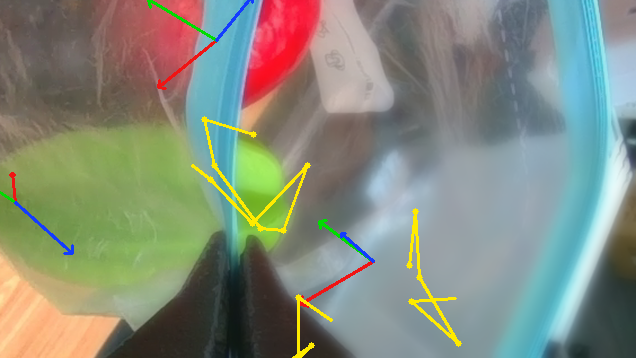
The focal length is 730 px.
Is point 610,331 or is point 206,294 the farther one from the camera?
point 610,331

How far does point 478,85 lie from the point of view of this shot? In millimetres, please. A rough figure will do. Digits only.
220

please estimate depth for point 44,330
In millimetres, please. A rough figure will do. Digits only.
378

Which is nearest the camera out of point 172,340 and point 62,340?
point 172,340

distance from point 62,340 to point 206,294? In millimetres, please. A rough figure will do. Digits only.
311

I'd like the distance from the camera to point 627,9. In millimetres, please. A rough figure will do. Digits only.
411

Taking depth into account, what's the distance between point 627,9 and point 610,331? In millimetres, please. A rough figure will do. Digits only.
3561

